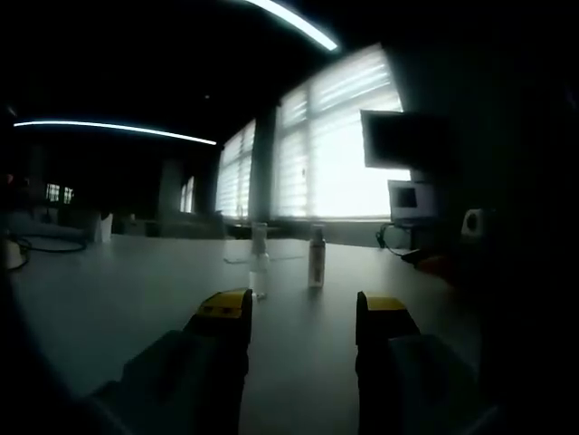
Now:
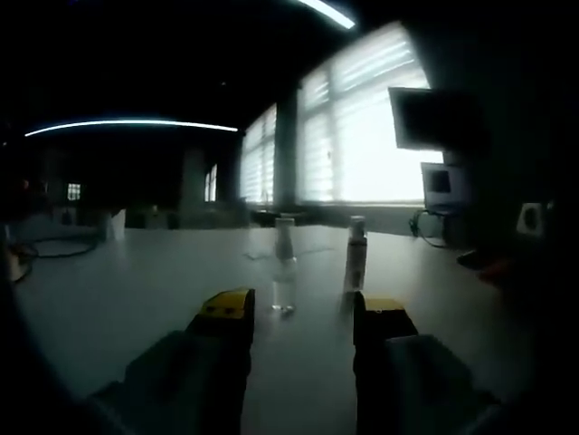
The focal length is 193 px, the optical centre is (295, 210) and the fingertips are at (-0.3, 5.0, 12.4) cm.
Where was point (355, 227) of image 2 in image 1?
[316, 232]
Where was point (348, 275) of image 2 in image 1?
[311, 272]
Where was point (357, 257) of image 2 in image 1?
[318, 257]
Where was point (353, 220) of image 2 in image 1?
[315, 227]
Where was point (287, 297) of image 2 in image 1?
[262, 287]
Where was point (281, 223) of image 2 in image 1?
[259, 227]
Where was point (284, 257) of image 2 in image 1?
[258, 251]
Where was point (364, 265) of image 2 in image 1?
[323, 263]
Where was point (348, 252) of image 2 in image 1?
[310, 253]
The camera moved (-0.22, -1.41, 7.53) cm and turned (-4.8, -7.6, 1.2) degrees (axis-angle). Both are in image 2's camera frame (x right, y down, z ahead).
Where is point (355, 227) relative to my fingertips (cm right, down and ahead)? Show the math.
Match in image 1: (316, 232)
Lens distortion: too large to triangulate
Depth ≈ 27.4 cm
Right of the camera ≈ 8.7 cm
Down from the camera ≈ 2.5 cm
From the fingertips = (right, down, depth) − fingertips = (8.7, 2.5, 27.4) − (-0.3, 5.0, 12.4) = (9.0, -2.5, 15.0) cm
If I closed now, would that point be between the fingertips? no
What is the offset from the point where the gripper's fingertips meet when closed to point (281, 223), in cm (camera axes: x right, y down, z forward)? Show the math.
Match in image 1: (259, 227)
Lens distortion: small
With the camera's turn undone = (259, 227) rotated by (4.8, 7.6, -1.2) degrees = (285, 211)
Parallax in y = 211 − 223 = -12 px
Pixels from centre = 211 − 210 = 1 px
Depth = (focal length × move down − pixels from centre × move ahead) ÷ parallax = (193 × (-1.41) − 1 × 7.53) ÷ (-12) = (-272.13 − 7.53) ÷ (-12) = -279.66 ÷ (-12) = 23.3 cm
Right of the camera = (x − centre x) × depth ÷ focal length = (281 − 295) × 23.3 ÷ 193 = -1.7 cm
Down from the camera = (y − centre y) × depth ÷ focal length = (223 − 210) × 23.3 ÷ 193 = 1.6 cm
From the fingertips = (right, down, depth) − fingertips = (-1.7, 1.6, 23.3) − (-0.3, 5.0, 12.4) = (-1.4, -3.4, 10.9) cm
If I closed now, would that point be between the fingertips? no
